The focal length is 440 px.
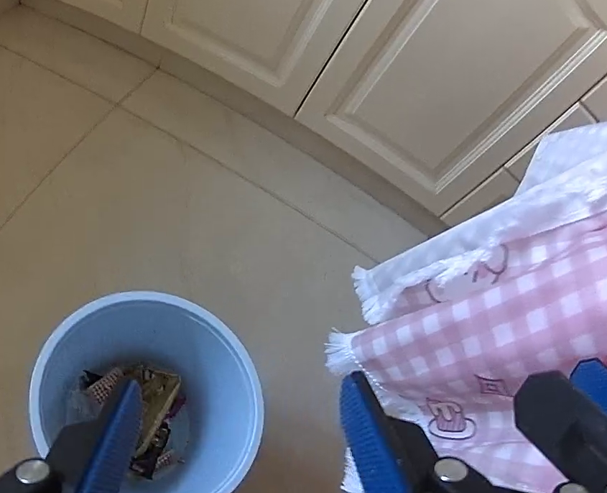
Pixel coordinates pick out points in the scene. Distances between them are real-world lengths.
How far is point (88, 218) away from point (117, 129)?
0.736ft

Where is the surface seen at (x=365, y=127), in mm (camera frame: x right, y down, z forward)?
(134, -247, 894)

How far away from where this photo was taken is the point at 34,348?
1.886 feet

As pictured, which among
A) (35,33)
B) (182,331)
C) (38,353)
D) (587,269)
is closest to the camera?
(587,269)

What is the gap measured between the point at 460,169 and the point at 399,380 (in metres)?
0.68

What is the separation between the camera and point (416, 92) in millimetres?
788

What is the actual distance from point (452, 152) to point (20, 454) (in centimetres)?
94.2

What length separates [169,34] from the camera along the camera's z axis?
857 mm

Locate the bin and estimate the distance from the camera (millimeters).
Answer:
(228,367), 486 millimeters

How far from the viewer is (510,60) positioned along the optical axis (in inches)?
26.16

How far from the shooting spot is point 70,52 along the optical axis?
34.35 inches

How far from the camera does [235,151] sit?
93.7cm

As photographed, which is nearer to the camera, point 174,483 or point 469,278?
point 469,278

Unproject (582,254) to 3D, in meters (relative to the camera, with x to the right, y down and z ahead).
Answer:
(0.160, 0.002, 0.215)

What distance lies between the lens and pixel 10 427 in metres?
0.50

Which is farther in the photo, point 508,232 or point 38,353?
point 38,353

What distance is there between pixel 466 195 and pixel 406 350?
71.6 centimetres

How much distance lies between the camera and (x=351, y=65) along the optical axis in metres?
0.79
